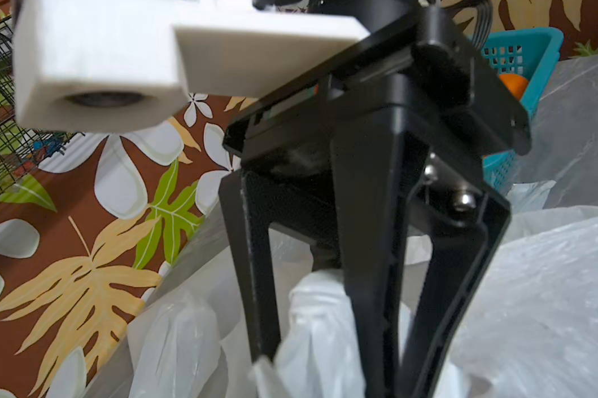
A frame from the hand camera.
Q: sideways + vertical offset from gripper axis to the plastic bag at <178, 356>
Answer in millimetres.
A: 90 mm left; 170 mm down
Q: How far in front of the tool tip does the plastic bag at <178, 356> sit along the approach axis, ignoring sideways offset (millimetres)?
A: 127 mm
